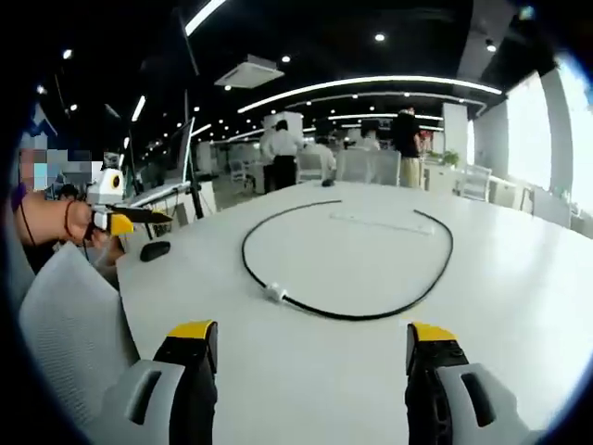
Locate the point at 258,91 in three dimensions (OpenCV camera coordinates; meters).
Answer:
(-1.086, -3.230, 3.593)

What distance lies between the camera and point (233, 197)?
409.7 cm

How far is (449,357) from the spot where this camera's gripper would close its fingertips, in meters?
0.097

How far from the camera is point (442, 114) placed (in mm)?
3927

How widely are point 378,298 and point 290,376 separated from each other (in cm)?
16.6

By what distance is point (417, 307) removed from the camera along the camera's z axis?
229 mm

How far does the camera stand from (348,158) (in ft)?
4.006

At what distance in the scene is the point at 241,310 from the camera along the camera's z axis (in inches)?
10.08

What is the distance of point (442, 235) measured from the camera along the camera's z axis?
16.59 inches

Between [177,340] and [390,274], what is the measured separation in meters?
0.314

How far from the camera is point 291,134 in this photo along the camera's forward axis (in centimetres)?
297.1

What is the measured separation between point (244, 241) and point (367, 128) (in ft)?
11.166

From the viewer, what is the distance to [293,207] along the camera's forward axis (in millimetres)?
722

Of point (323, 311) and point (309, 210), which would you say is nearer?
point (323, 311)

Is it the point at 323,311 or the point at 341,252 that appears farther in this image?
the point at 341,252

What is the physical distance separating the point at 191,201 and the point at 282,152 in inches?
69.38

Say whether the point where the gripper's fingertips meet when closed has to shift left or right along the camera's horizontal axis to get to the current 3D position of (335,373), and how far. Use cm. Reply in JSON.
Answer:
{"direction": "right", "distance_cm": 2.7}

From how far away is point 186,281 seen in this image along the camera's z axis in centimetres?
31.8

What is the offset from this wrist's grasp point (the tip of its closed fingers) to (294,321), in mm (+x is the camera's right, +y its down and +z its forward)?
(-18, 55, 110)

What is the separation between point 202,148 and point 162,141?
3.917 ft

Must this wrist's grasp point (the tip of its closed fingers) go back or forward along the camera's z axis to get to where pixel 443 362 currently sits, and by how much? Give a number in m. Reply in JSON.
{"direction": "back", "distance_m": 0.054}

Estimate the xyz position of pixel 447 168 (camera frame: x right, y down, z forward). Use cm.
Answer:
(252.2, -112.3, 269.3)

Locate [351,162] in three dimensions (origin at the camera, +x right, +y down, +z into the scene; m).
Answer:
(0.305, -0.451, 1.210)

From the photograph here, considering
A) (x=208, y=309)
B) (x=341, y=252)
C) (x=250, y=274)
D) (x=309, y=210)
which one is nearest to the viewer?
(x=208, y=309)

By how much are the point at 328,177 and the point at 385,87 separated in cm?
343.6

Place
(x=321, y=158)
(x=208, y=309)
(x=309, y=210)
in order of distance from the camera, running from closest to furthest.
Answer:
(x=208, y=309) < (x=309, y=210) < (x=321, y=158)

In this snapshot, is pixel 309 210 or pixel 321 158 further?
pixel 321 158
